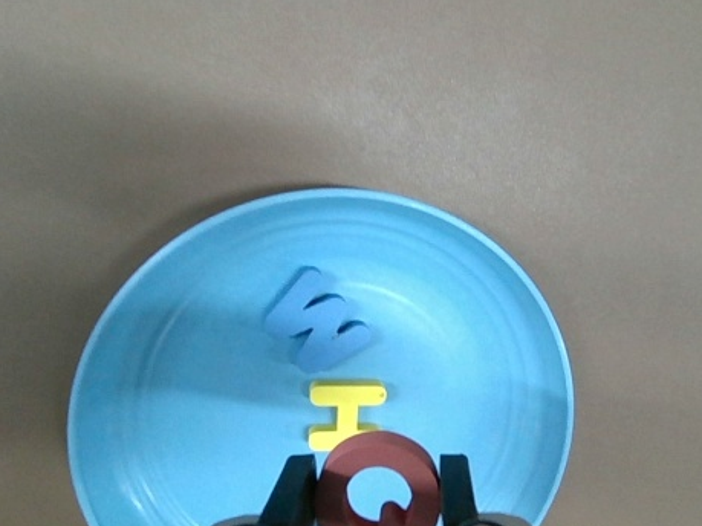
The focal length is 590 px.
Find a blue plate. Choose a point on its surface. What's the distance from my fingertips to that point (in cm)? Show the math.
Where the fingertips would meet: at (377, 483), depth: about 16.4 cm
Blue plate: at (190, 404), depth: about 24.0 cm
Forward = object depth - fingertip depth = 24.0 - 16.4 = 7.6 cm
Right of the fingertips: about -8.1 cm
Down from the fingertips: about -0.4 cm
Distance = sqrt(forward^2 + right^2 + down^2) = sqrt(7.6^2 + (-8.1)^2 + (-0.4)^2) = 11.1 cm
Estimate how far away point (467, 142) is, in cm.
24.4
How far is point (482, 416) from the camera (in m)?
0.265
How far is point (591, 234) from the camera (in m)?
0.262
